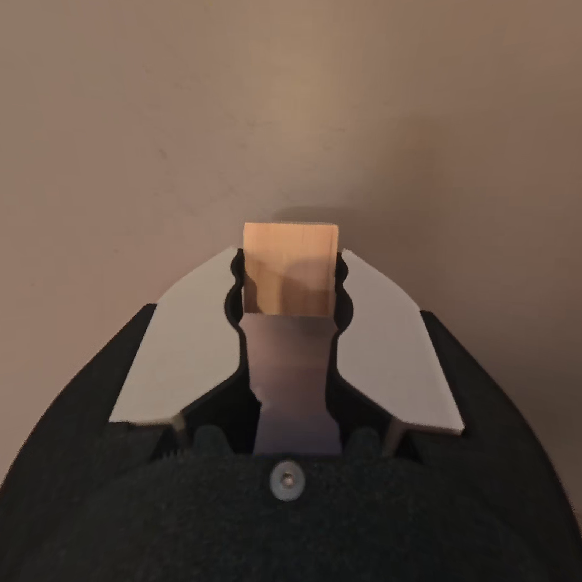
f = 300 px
[INFO] depth reading for point <348, 131> (centimetres): 16
[INFO] distant one of point <277, 430>, point <142, 351>: point <277, 430>
[INFO] farther of point <49, 390> and point <539, 465>: point <49, 390>
[INFO] 3D distance between point <382, 276> and point <348, 131> (centimetres): 10
[INFO] point <382, 276> z-depth (centimetres): 11
[INFO] distance from point <142, 351> to point <49, 390> (centimetres): 22
[INFO] lens-to-point <171, 260> distance (centimetres): 19
